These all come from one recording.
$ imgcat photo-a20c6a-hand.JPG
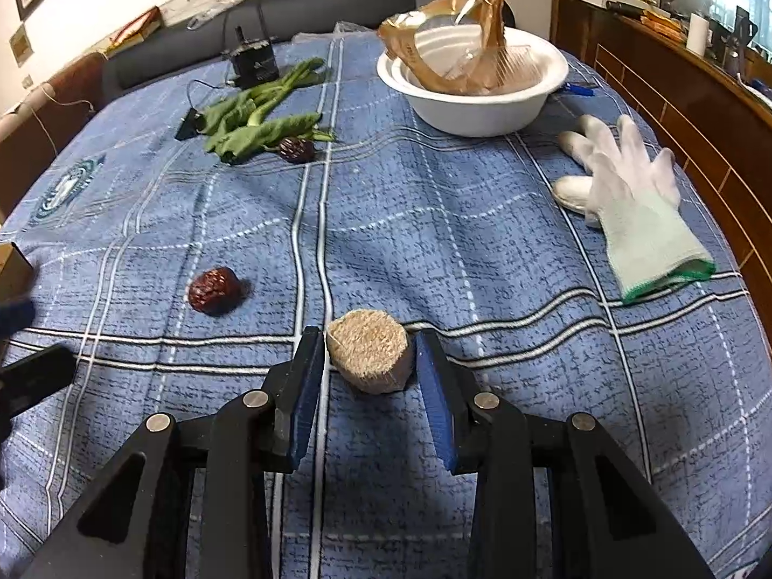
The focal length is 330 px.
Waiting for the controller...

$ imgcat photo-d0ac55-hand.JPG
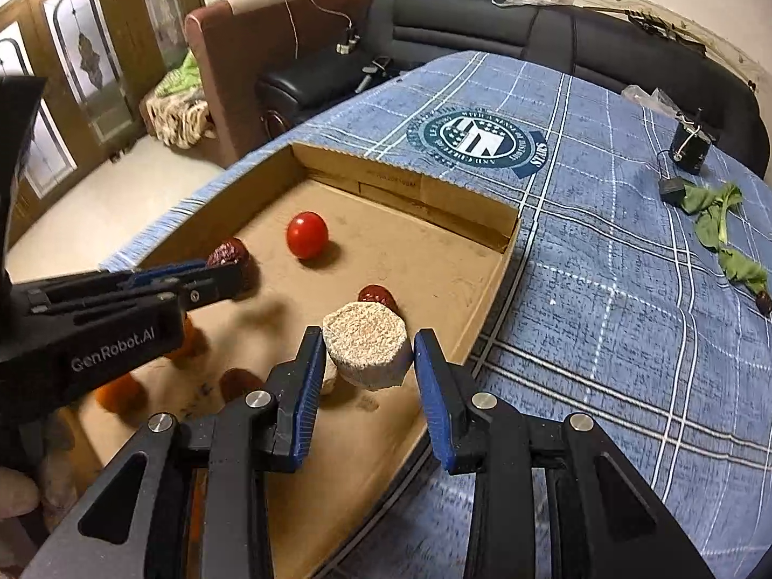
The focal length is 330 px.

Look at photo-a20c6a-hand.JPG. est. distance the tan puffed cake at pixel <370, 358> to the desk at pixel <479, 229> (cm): 10
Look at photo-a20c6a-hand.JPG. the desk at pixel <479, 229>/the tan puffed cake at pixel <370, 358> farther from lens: desk
